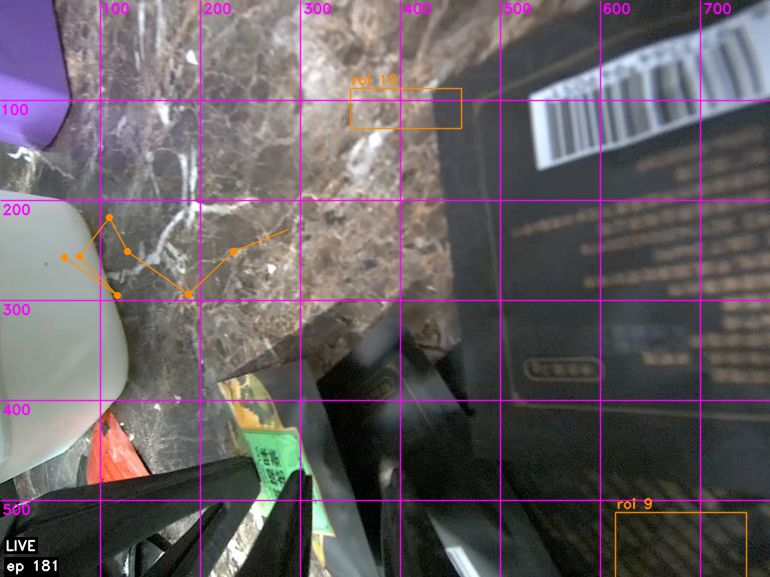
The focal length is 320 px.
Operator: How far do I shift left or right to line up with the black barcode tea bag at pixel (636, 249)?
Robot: Lining my fingers up with the black barcode tea bag at pixel (636, 249) takes a sideways move of 6.1 cm to the right.
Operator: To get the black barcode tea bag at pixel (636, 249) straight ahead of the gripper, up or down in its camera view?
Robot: To be aimed dead at the black barcode tea bag at pixel (636, 249), I should move in my camera view up.
